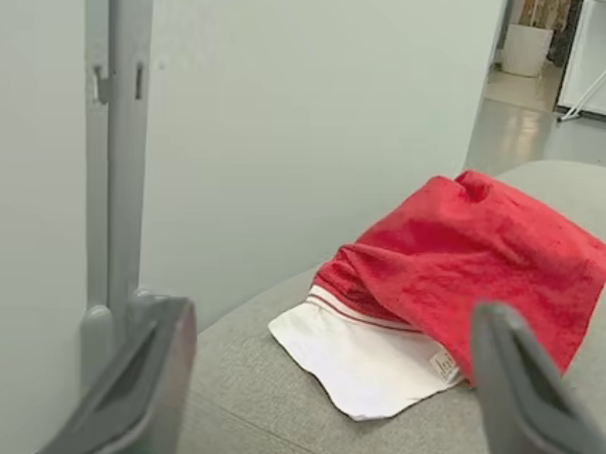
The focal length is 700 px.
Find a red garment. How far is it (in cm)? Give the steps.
Location: (471, 246)
Edge pixels: (385, 217), (582, 338)
Span in the image = √((582 − 385)² + (338 − 217)²) = 231 px
Actual span ≈ 17.7 cm
Depth = focal length × actual span / span in the image = 700 × 17.7 / 231 = 53.6 cm
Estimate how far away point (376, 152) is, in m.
1.203
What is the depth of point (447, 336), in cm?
47.8
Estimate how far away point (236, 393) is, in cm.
49.4
